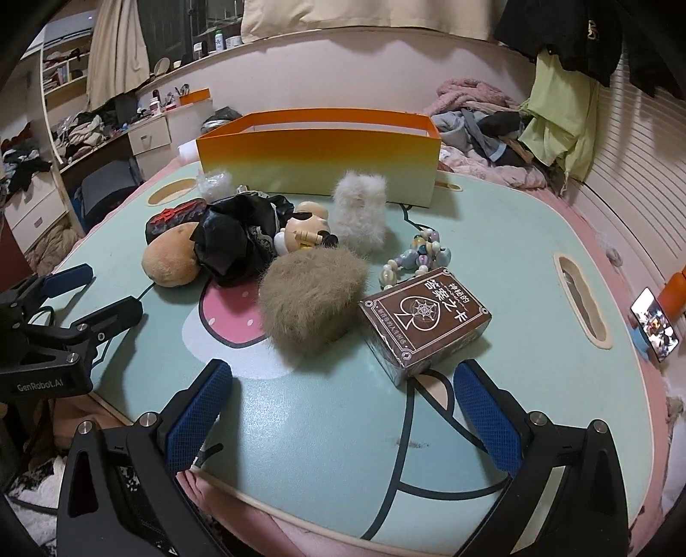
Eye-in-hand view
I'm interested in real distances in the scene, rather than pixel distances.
Operator: Distance between pixel (444, 91) and pixel (222, 429) please
Robot: 132.9 cm
Operator: which one is more distant pixel (336, 490) or pixel (357, 193)
Robot: pixel (357, 193)
Operator: Is pixel (418, 101) at less than 60 cm from the camera?
Robot: no
Operator: Which is closer: pixel (444, 91), pixel (134, 266)?
Robot: pixel (134, 266)
Operator: Which sits further from the lens, pixel (289, 255) or pixel (222, 429)?
Robot: pixel (289, 255)
Operator: Not the pixel distance, the real one: how far is pixel (289, 255) from pixel (418, 101)?
Robot: 134.2 cm
Operator: Give the 3D distance separating pixel (357, 193) and pixel (336, 490).
Robot: 15.3 cm
